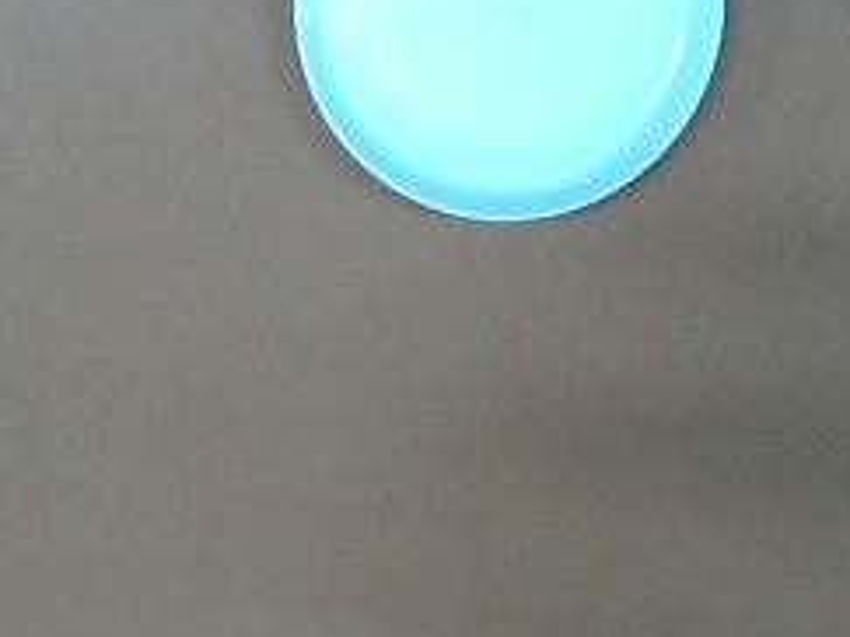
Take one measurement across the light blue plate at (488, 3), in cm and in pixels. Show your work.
Physical span ≈ 18.5 cm
Opposite edges: (295, 3), (722, 3)
Span in the image = 722 − 295 = 427 px
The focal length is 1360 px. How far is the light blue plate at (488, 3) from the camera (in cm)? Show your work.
Distance from the camera = focal length × physical span ÷ span in the image = 1360 × 18.5 ÷ 427 = 58.9 cm
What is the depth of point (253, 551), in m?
0.658
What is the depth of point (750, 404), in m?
0.631
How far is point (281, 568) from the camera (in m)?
0.658
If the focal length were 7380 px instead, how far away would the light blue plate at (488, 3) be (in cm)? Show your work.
Distance from the camera = focal length × physical span ÷ span in the image = 7380 × 18.5 ÷ 427 = 319.7 cm
